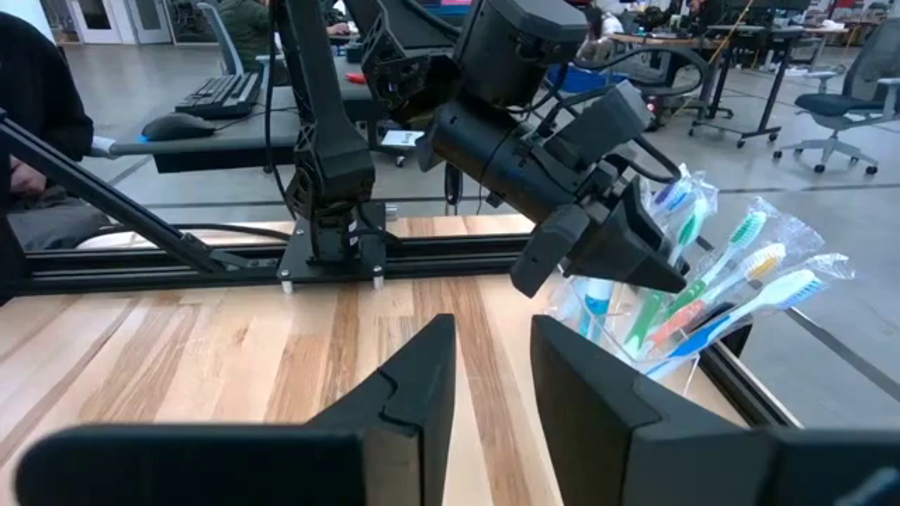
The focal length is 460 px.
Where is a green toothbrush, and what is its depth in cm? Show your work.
Position in the image: (748, 231)
Endpoints: (682, 306), (763, 213)
Span in pixels = √((763 − 682)² + (306 − 213)²) = 123 px
Physical span ≈ 8.4 cm
Distance = focal length × physical span / span in pixels = 460 × 8.4 / 123 = 31.4 cm
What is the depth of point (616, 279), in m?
0.313
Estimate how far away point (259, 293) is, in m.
0.537
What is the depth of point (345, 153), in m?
0.489
